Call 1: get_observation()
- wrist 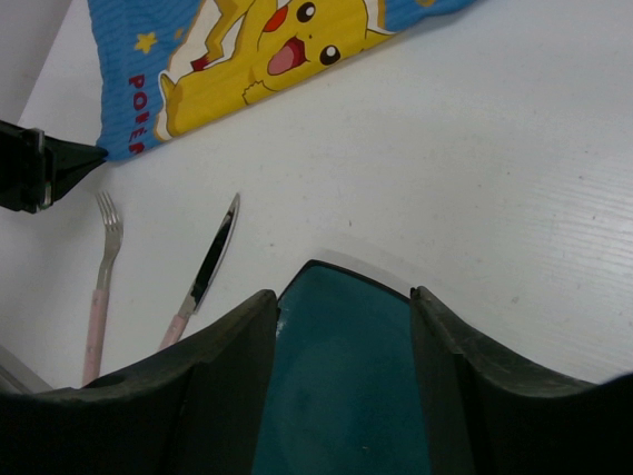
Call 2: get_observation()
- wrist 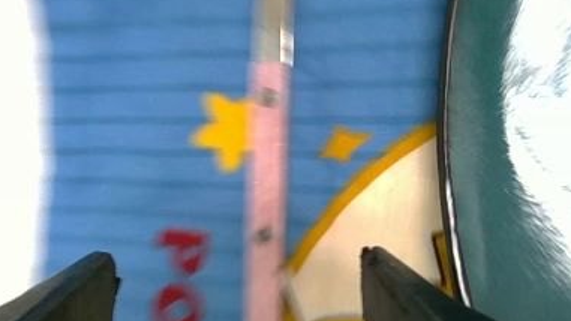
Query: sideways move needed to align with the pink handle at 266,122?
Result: 0.9 centimetres to the right.
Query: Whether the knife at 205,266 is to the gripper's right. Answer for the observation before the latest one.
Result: No.
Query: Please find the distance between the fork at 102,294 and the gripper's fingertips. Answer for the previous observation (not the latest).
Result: 37.9 centimetres from the fingertips.
